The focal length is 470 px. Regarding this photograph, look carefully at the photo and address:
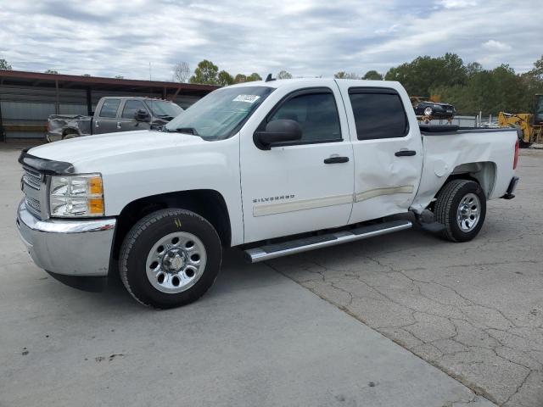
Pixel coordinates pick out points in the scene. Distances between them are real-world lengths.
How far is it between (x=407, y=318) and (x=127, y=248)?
2.31 m

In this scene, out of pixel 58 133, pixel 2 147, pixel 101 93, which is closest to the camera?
pixel 58 133

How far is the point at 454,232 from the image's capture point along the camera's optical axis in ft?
18.9

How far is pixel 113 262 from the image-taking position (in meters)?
4.88

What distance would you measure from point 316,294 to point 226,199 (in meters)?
1.21

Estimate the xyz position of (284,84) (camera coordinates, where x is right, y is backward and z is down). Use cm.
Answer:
(13, -453, -116)

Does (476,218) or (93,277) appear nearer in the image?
(93,277)

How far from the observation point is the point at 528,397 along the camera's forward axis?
2732 millimetres

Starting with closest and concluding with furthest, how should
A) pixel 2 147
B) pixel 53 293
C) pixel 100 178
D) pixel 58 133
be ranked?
pixel 100 178 → pixel 53 293 → pixel 58 133 → pixel 2 147

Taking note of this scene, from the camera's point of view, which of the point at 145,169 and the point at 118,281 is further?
the point at 118,281

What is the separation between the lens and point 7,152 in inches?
731

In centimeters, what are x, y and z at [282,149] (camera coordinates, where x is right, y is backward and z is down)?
(11, -428, -49)

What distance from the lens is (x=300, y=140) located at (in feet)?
14.6

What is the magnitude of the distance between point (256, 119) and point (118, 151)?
4.10 ft

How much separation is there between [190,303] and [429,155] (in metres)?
3.22

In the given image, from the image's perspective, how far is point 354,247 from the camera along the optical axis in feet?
18.9

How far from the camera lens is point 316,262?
520cm

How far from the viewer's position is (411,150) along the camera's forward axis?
17.0 ft

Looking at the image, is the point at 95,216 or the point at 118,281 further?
the point at 118,281

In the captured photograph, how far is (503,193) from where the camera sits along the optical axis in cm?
640

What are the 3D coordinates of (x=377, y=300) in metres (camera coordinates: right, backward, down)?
(0.93, -4.12, 0.86)

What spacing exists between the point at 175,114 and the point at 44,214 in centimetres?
1013

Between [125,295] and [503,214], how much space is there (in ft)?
20.2
